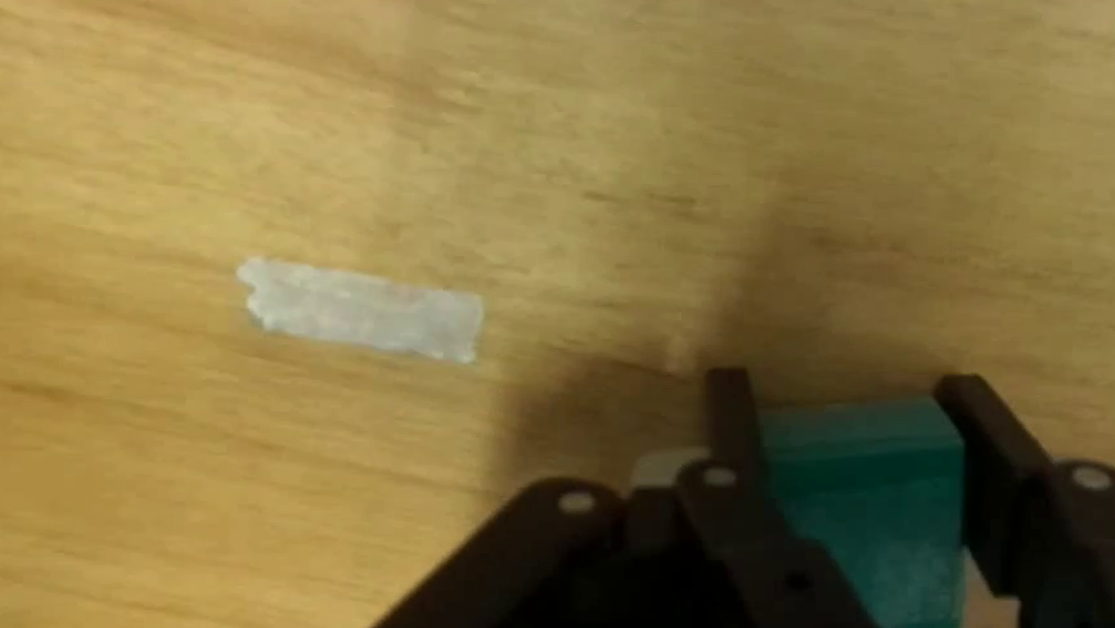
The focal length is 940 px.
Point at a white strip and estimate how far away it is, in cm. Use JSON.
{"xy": [324, 304], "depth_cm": 16.1}
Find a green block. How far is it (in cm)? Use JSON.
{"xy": [867, 462], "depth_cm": 14.2}
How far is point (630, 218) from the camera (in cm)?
15.6
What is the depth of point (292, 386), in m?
0.17
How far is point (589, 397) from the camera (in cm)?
16.5
